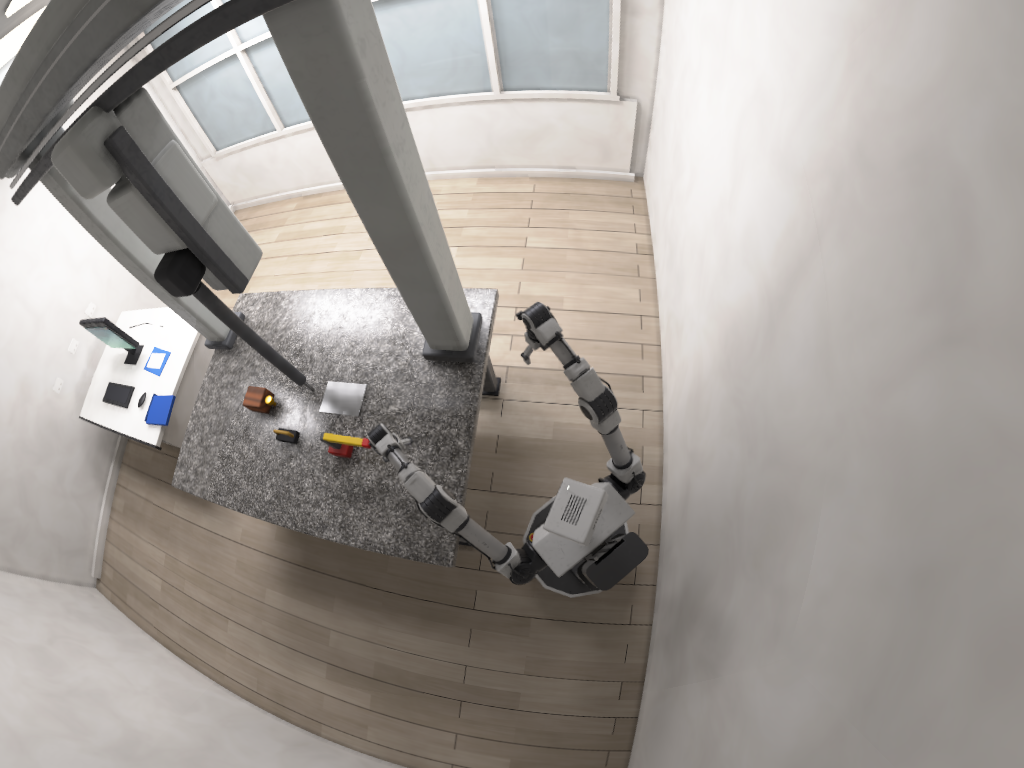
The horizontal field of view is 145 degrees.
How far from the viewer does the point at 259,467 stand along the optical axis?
1.66 m

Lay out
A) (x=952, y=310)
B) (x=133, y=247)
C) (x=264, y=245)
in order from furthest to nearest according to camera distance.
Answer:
(x=264, y=245)
(x=133, y=247)
(x=952, y=310)

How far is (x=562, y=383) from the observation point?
2.61 metres

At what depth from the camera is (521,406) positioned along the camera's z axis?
2.58m

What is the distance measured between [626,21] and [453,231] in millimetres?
2275

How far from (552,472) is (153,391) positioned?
285.2 cm

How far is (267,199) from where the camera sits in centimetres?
392.9

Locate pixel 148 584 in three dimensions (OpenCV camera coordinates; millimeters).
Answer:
(-3176, 1752, 2209)

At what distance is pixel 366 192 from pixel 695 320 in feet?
5.26

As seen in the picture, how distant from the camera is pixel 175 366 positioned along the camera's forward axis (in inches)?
84.71

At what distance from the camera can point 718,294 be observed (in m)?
1.53

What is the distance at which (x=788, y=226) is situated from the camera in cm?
90.4

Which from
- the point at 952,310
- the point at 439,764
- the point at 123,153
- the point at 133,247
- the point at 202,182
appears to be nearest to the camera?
the point at 952,310

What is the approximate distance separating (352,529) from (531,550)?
76.1 cm

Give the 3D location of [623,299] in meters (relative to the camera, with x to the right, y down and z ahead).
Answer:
(0.813, -0.616, 2.838)

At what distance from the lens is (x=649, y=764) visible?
1271 millimetres

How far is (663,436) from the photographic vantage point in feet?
7.86

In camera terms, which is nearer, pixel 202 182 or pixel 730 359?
pixel 202 182

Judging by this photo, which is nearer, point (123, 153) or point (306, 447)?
point (123, 153)

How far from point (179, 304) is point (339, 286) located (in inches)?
66.14

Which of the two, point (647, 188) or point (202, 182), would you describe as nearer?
point (202, 182)

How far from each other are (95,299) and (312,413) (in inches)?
130.05

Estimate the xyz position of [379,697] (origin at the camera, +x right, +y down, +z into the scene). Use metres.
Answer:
(-0.810, 1.917, 1.869)
